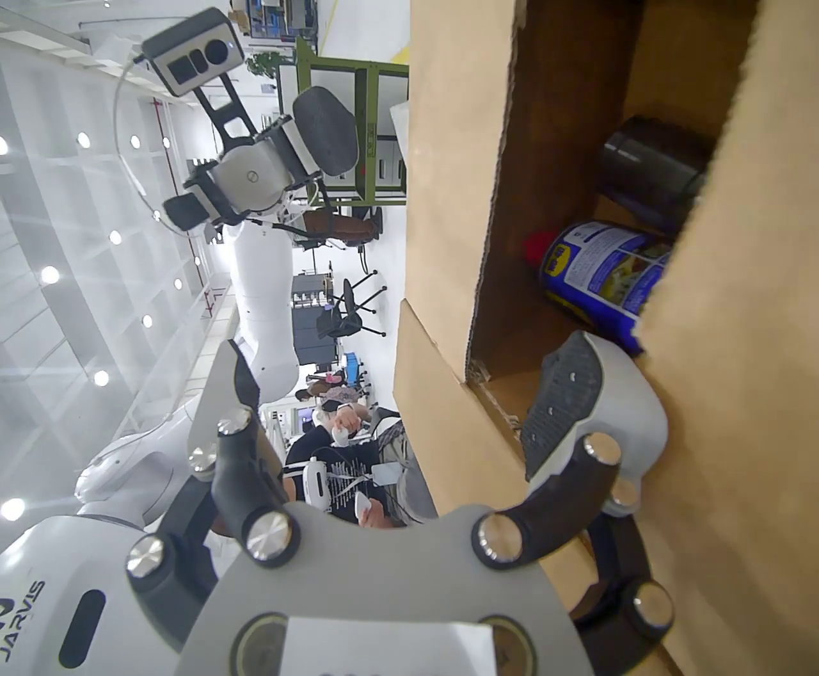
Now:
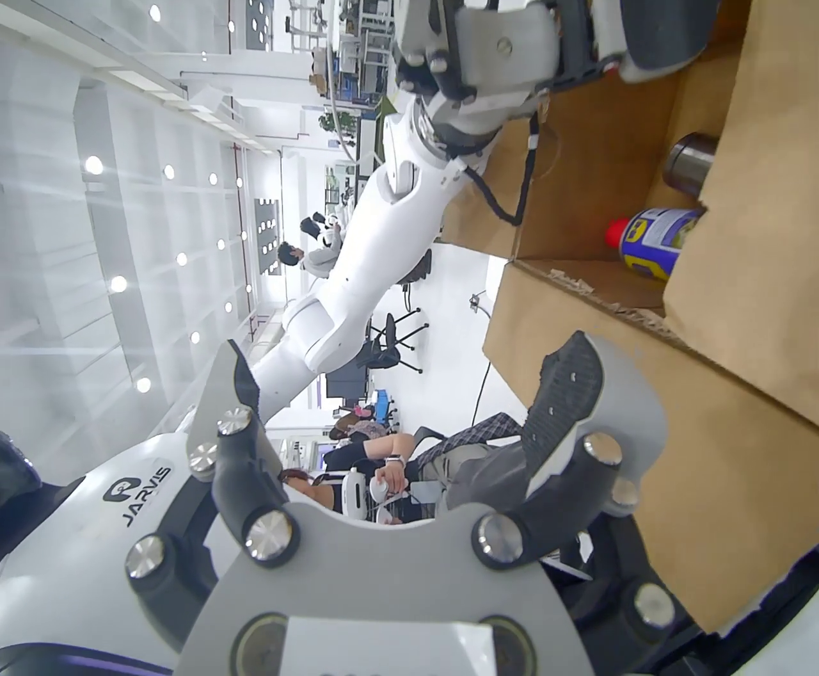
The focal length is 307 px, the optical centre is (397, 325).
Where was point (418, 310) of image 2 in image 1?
[375, 272]
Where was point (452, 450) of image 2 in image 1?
hidden
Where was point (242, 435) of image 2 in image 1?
on the gripper
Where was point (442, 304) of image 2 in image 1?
[397, 265]
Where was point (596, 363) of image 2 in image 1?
on the gripper
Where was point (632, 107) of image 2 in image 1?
[555, 68]
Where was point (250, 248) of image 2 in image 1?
hidden
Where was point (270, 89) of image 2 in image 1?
hidden
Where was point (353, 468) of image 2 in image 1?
[313, 458]
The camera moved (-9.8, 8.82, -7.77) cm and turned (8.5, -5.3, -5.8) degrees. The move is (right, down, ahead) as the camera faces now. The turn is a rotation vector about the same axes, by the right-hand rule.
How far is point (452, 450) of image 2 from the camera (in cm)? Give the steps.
Match in image 1: hidden, so can't triangulate
Estimated depth ≈ 110.2 cm
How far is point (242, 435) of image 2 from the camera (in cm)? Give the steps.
Match in image 1: it moves with the camera, so can't triangulate
Estimated depth ≈ 7.9 cm
